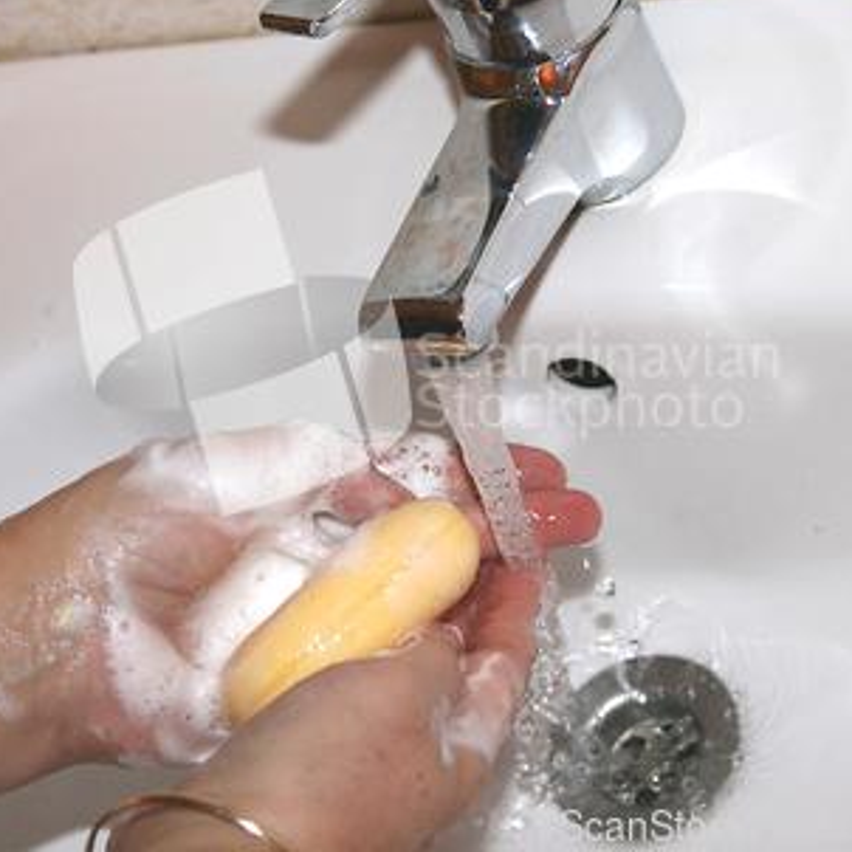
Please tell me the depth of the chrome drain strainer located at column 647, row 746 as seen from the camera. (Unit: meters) about 0.78 meters
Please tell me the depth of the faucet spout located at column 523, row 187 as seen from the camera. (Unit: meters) about 0.70 meters
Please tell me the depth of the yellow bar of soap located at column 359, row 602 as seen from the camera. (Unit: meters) about 0.69 meters
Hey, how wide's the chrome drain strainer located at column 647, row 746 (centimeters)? about 6 centimeters
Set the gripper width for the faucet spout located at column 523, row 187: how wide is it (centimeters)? about 4 centimeters
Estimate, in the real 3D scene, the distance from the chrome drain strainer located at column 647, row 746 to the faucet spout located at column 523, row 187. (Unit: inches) about 7 inches
